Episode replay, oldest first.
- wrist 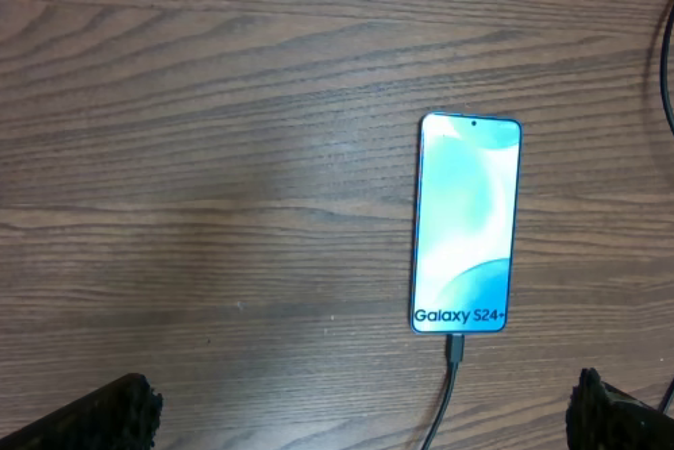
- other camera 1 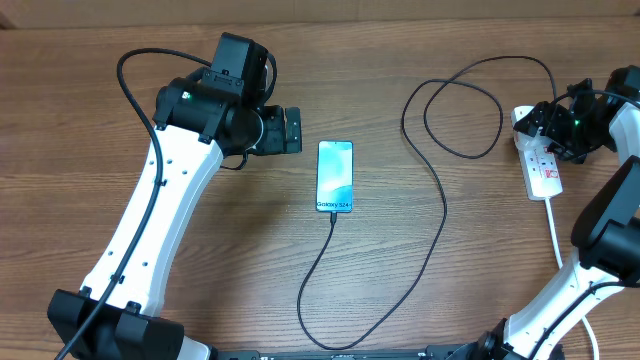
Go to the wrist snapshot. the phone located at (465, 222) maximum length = 15.7 cm
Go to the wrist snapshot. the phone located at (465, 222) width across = 7.4 cm
